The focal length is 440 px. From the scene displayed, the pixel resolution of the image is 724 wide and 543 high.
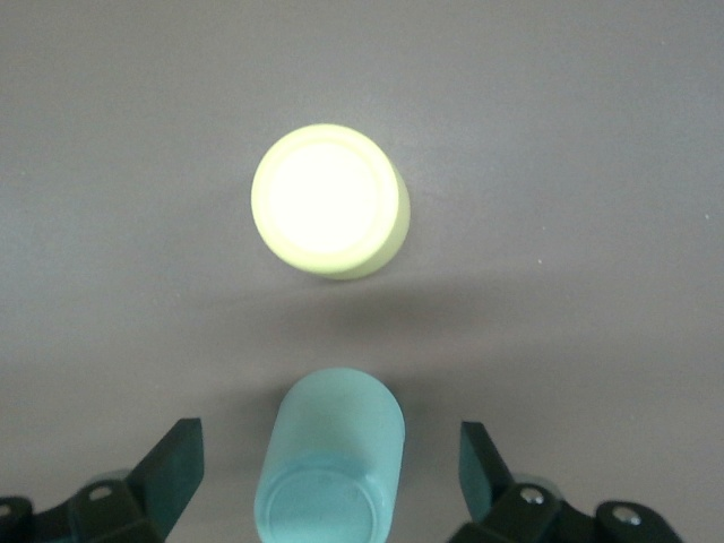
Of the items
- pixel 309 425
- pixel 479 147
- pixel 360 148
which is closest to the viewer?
pixel 360 148

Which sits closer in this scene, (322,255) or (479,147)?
(322,255)

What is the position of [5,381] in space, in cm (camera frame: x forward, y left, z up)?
(25.9, 21.5, -6.5)

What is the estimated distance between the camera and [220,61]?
0.241 m

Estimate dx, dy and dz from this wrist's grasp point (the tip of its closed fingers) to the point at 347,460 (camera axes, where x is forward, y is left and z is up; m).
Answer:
(0.009, -0.004, -0.014)

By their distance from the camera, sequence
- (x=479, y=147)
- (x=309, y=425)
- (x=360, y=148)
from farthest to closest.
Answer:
1. (x=479, y=147)
2. (x=309, y=425)
3. (x=360, y=148)

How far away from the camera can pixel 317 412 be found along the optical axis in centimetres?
20.8

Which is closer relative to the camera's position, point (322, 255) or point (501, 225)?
point (322, 255)

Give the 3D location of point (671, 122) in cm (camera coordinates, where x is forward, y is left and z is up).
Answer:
(23.4, -16.6, 8.1)

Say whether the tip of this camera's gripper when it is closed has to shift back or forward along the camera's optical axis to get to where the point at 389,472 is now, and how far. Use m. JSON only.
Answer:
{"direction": "forward", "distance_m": 0.025}

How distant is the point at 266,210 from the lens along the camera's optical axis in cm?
16.4

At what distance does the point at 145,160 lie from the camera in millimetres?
247

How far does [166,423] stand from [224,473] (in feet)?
0.148

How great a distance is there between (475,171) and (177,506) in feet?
0.670

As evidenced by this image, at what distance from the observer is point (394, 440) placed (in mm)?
219

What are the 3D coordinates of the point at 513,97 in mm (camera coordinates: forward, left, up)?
(237, -81, 95)

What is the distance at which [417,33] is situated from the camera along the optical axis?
0.236m

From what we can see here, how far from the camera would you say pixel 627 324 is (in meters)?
0.243

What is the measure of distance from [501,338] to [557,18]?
0.578ft

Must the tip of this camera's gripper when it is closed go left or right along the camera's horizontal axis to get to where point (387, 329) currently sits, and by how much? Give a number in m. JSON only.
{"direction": "right", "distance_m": 0.024}

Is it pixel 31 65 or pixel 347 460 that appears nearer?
pixel 347 460

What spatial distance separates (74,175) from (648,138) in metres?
0.322

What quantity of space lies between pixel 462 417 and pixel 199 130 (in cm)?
22.1

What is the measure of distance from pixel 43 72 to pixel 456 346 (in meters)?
0.280

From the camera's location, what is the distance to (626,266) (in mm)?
241

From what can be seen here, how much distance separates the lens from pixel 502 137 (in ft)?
0.782

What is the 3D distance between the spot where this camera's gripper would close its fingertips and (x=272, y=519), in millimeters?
46
